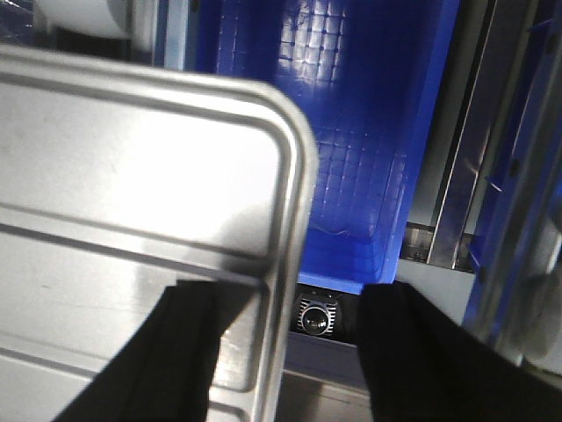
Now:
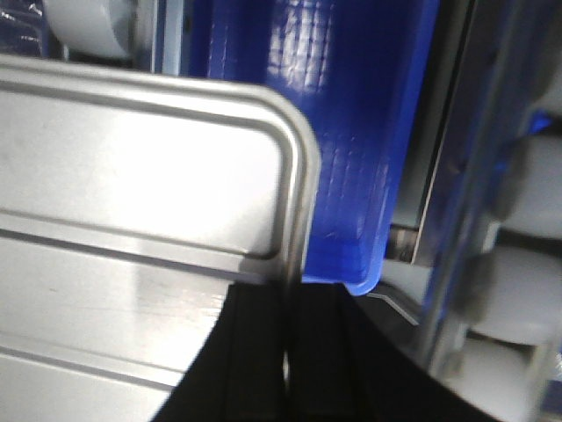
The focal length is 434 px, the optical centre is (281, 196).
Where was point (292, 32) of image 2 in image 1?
[305, 23]
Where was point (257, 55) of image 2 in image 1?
[268, 47]
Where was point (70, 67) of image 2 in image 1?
[70, 59]
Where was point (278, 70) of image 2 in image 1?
[289, 63]
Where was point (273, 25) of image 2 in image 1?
[285, 17]
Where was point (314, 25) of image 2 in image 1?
[328, 16]
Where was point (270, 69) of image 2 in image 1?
[280, 61]
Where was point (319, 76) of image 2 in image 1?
[332, 70]
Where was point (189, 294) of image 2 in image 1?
hidden
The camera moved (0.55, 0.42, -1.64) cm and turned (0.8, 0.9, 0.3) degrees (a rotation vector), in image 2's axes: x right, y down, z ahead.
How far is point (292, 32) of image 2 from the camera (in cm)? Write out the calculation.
In image 1: (305, 23)
Lens distortion: small
Corrected for the turn = (305, 23) rotated by (-0.8, -0.9, -0.3) degrees = (297, 30)
Parallax in x = 297 − 292 = 5 px, too small to triangulate
Estimated depth ≈ 62.3 cm
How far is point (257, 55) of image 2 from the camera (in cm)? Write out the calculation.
In image 1: (268, 47)
Lens distortion: small
Corrected for the turn = (268, 47) rotated by (-0.8, -0.9, -0.3) degrees = (260, 54)
Parallax in x = 260 − 257 = 3 px, too small to triangulate
Estimated depth ≈ 66.2 cm
